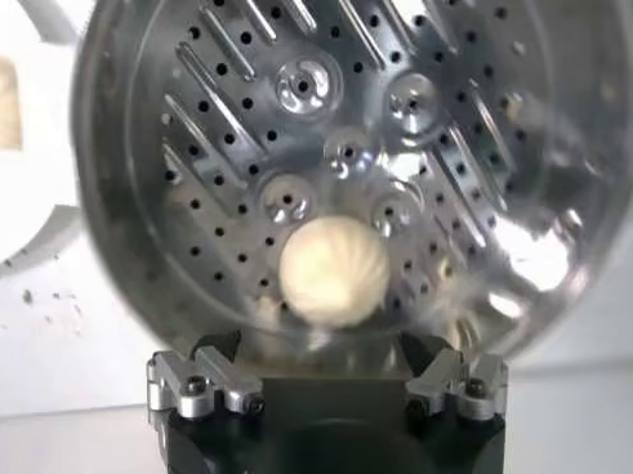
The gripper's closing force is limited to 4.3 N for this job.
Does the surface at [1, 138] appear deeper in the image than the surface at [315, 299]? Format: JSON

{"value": true}

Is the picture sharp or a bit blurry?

A bit blurry

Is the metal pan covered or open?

The metal pan is open, with its inside visible.

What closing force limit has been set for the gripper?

The closing force limit is 4.3 N.

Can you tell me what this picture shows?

A gripper is positioned at a shiny metal steamer-like pan with holes in its base and a round, cream-coloured bun inside.

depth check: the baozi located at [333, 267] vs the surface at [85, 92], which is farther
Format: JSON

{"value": "baozi located at [333, 267]"}

